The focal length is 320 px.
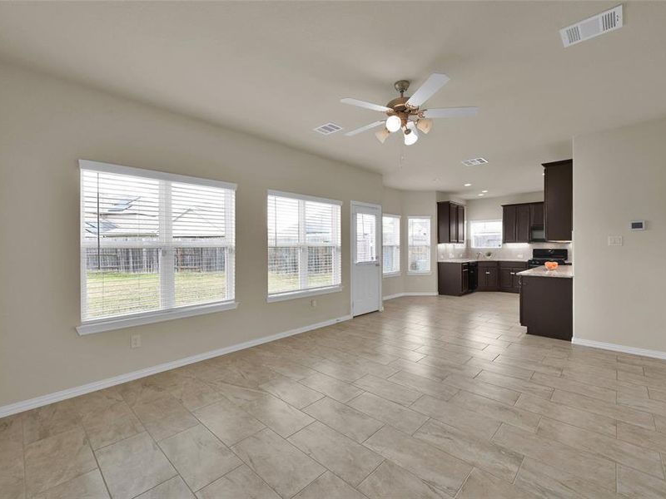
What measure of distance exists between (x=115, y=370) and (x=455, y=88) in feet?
13.8

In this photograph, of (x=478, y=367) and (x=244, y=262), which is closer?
(x=478, y=367)

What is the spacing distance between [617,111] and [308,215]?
3.95m

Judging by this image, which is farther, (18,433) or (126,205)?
(126,205)

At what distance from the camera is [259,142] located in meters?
4.37

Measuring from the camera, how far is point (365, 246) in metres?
6.31

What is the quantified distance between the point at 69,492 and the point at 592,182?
5856 millimetres

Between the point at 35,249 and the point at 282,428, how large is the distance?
255 centimetres

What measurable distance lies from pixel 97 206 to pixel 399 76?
118 inches

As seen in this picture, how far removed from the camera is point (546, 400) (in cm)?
278

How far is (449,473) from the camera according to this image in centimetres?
190

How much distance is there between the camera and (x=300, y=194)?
4.90 m

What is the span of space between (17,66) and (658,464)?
17.7 feet

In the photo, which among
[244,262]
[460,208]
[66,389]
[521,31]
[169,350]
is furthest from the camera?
[460,208]

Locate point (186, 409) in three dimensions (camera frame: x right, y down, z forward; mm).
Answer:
(-1208, 1317, 2648)

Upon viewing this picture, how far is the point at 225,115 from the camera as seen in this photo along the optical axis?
11.9 ft

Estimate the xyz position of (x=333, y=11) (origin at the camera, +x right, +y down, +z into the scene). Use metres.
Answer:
(0.00, -1.51, 2.04)

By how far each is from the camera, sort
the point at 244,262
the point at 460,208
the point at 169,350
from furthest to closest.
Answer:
the point at 460,208 > the point at 244,262 > the point at 169,350

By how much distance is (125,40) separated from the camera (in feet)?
7.61

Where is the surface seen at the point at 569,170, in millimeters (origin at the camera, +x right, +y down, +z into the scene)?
(3532, -1178, 4850)

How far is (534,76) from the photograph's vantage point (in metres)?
2.83

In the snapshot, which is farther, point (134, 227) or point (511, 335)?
point (511, 335)

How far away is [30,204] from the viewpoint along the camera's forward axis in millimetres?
2706
